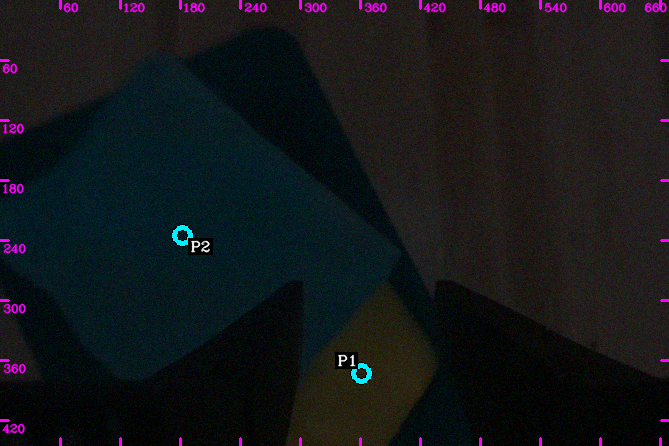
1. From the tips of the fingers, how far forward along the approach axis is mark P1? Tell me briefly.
It's 66 mm.
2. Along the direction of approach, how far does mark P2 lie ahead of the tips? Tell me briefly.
89 mm along the approach axis.
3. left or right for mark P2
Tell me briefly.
Easy: left.
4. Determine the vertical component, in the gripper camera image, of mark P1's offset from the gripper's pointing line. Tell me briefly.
Estimate: 84 mm down.
